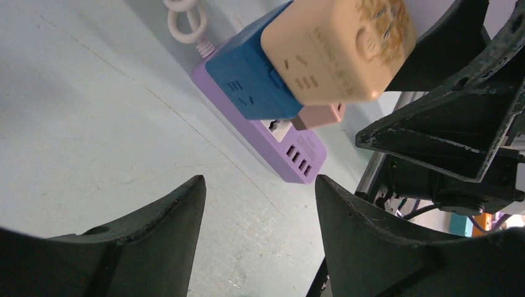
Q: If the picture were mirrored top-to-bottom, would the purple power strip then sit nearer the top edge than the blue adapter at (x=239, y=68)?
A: Yes.
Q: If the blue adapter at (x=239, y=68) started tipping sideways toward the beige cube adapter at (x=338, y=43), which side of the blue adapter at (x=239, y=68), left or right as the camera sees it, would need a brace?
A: Right.
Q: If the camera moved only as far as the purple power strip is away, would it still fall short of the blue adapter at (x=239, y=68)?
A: No.
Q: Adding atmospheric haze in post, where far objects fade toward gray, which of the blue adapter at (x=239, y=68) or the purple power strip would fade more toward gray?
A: The purple power strip.
